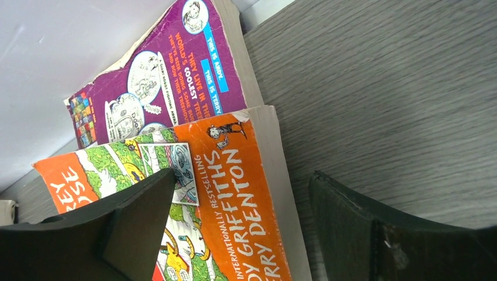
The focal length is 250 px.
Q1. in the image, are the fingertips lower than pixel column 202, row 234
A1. No.

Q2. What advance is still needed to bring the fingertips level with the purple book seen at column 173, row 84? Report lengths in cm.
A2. Approximately 7.0 centimetres.

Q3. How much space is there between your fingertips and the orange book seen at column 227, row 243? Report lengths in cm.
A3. About 3.9 centimetres straight-line.

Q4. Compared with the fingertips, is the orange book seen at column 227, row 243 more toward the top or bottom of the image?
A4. The orange book seen at column 227, row 243 is nearer the bottom of the image than the fingertips.

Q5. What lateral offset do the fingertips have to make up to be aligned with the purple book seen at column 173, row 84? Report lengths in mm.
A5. I'd say 50 millimetres left.

